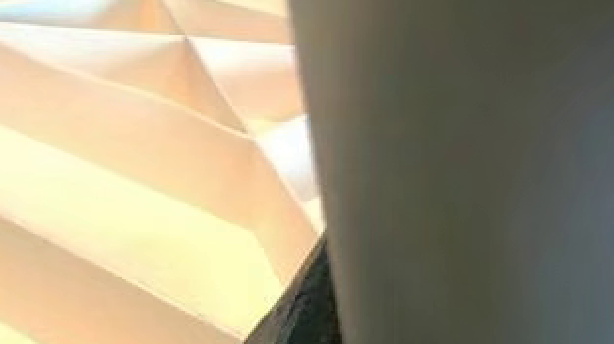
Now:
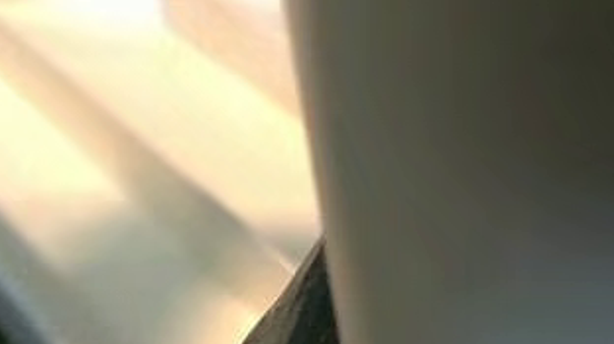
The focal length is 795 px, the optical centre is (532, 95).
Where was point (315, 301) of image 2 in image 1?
on the gripper
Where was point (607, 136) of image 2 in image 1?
out of view
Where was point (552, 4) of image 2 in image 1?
out of view
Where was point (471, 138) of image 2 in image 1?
out of view
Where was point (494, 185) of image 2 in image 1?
out of view
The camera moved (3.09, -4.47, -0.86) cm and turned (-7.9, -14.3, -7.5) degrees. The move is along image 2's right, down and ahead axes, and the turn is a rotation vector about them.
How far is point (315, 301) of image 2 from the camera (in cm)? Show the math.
Match in image 1: it moves with the camera, so can't triangulate
Depth by eye ≈ 6.7 cm
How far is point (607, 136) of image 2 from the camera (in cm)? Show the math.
Match in image 1: out of view, so can't triangulate
Depth by eye ≈ 5.1 cm
